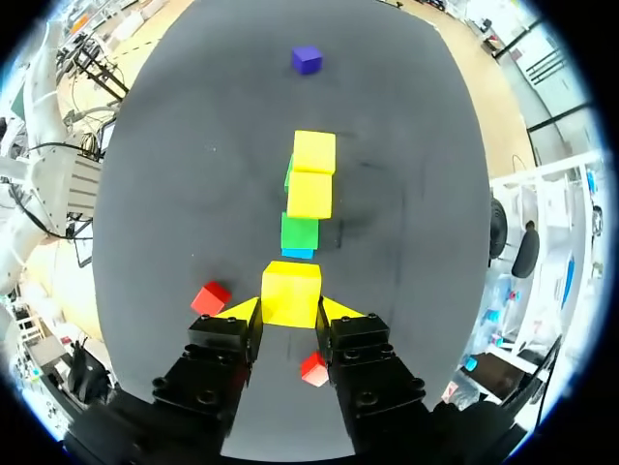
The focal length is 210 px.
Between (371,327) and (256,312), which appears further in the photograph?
(256,312)

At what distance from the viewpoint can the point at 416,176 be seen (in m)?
0.233

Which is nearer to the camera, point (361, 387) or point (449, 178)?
point (361, 387)

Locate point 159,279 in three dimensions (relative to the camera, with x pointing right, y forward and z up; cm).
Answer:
(-17.8, 21.6, -7.0)

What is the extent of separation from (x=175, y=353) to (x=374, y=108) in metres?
0.447

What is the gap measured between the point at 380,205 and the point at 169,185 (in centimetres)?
26.2

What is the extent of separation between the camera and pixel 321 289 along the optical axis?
22.5 cm

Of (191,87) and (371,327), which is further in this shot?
(191,87)

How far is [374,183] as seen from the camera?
0.755 feet

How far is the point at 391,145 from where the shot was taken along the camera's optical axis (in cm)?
23.3

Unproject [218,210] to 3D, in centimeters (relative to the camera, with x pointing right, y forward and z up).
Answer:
(-8.9, 22.2, 1.7)

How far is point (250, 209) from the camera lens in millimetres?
223

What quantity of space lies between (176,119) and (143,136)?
61 millimetres

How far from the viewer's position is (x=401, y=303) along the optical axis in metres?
0.229

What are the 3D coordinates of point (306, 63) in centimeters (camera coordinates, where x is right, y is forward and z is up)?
(1.3, 20.7, 21.4)

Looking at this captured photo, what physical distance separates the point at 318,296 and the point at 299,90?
0.823ft

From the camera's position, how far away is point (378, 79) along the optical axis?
0.235 meters

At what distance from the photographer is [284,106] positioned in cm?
22.8

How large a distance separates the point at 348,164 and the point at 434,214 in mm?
140

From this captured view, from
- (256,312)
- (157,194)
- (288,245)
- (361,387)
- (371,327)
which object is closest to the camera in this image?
(361,387)

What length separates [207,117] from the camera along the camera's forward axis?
0.223m

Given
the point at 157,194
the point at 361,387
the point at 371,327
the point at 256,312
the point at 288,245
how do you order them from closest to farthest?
the point at 361,387 < the point at 371,327 < the point at 256,312 < the point at 288,245 < the point at 157,194

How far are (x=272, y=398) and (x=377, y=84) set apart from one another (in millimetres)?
490
